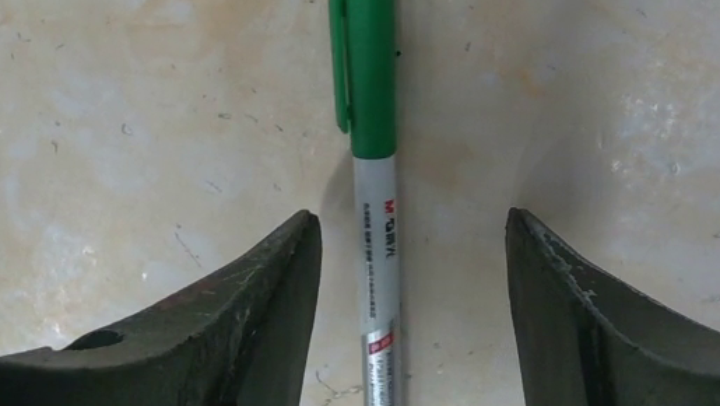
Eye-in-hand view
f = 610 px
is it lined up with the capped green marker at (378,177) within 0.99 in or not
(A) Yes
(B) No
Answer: (A)
